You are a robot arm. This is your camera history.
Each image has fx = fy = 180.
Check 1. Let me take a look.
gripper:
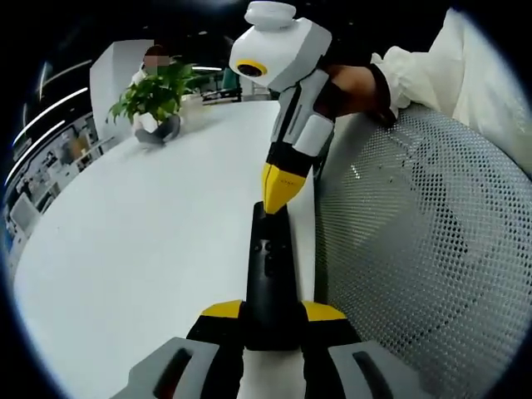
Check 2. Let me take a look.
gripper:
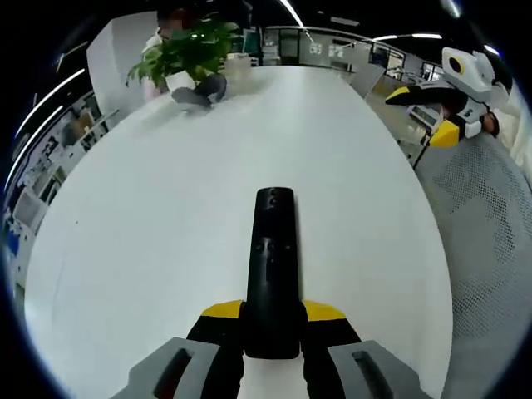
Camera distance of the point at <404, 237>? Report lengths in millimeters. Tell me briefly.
Around 150 mm.
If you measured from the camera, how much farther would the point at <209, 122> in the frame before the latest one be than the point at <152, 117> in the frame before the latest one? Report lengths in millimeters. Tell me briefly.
My estimate is 205 mm.
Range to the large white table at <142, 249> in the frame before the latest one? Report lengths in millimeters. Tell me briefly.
Looks like 159 mm.
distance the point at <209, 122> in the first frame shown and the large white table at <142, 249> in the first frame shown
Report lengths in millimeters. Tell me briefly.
Around 665 mm, point to point.
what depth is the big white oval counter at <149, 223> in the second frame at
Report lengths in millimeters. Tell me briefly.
Its depth is about 168 mm.
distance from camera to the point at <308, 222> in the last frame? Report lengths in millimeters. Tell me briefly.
Roughly 166 mm.
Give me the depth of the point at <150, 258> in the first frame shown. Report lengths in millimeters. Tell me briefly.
It's roughly 151 mm from the lens.
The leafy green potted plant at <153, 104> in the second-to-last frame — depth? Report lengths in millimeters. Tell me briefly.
401 mm.
